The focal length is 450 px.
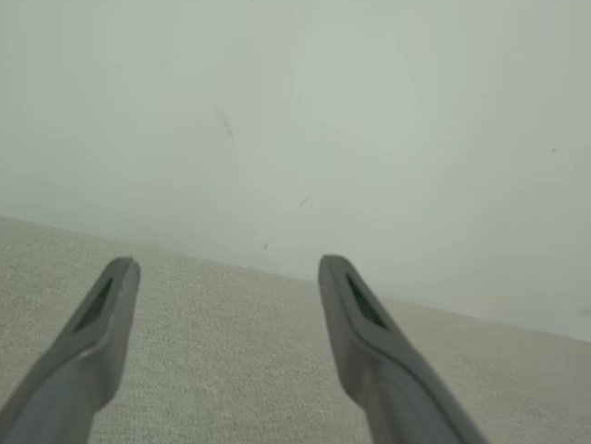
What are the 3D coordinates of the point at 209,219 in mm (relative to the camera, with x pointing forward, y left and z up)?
(678, 131, 3)

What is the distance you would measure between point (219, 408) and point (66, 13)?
18.81 inches

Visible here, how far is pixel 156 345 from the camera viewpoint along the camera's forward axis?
0.934 feet

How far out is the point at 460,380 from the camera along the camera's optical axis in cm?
40.2

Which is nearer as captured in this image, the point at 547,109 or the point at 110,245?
the point at 110,245

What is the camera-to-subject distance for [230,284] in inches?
15.64

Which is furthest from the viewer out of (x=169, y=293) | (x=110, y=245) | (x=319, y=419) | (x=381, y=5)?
(x=381, y=5)

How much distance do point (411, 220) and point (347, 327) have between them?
72.7 cm

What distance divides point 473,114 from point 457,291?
340mm

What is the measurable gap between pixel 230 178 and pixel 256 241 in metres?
0.12

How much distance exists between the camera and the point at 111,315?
0.08 meters

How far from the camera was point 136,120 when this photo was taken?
573 millimetres

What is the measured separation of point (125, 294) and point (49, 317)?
0.22m

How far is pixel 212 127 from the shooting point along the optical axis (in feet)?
2.00

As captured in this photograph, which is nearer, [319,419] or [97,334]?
[97,334]

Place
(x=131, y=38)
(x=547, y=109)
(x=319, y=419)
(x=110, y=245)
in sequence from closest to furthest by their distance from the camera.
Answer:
(x=319, y=419) < (x=110, y=245) < (x=131, y=38) < (x=547, y=109)

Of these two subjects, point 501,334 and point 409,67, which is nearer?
point 501,334

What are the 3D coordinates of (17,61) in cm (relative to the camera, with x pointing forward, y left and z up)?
(49.3, 33.5, 19.6)

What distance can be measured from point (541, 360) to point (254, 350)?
1.146 ft

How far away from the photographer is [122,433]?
0.22 metres

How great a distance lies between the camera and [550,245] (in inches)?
35.84

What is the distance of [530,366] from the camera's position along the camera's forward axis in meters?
0.49

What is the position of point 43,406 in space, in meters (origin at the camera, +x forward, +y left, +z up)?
(0.065, 0.038, -0.029)
